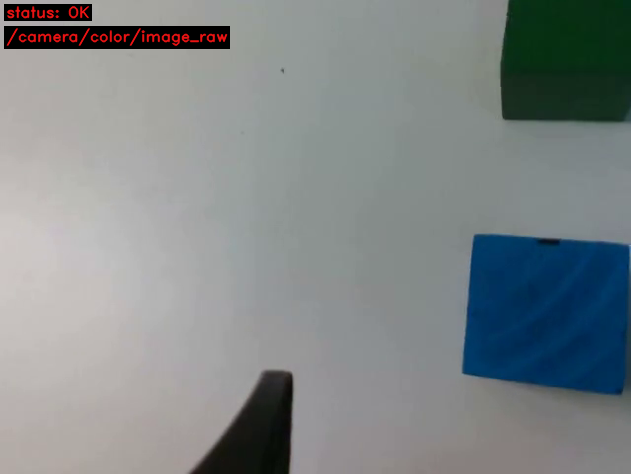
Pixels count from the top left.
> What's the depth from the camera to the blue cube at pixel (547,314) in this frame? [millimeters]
198
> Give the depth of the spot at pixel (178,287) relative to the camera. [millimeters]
311
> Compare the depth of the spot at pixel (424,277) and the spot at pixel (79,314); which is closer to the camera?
spot at pixel (424,277)
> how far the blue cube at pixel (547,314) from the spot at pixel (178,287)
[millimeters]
185
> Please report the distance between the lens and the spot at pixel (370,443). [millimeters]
263
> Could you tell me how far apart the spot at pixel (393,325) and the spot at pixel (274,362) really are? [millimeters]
60
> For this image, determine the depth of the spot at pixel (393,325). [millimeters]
271
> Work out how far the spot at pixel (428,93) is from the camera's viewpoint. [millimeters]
290
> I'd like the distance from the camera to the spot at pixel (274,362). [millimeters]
285
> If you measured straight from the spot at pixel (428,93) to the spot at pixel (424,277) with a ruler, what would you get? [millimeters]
89
